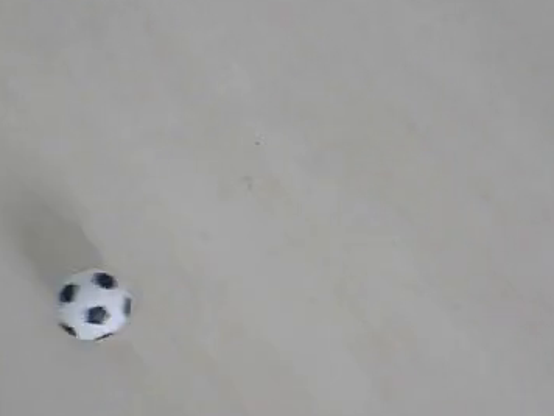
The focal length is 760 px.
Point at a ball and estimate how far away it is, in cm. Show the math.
Position in the image: (95, 303)
Edges: (59, 305), (131, 305)
Apparent span = 131 − 59 = 72 px
Real span ≈ 3.6 cm
Depth = focal length × real span ÷ apparent span = 760 × 3.6 ÷ 72 = 38.0 cm
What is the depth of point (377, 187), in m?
0.427
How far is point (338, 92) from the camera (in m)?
0.449
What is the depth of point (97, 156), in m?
0.433
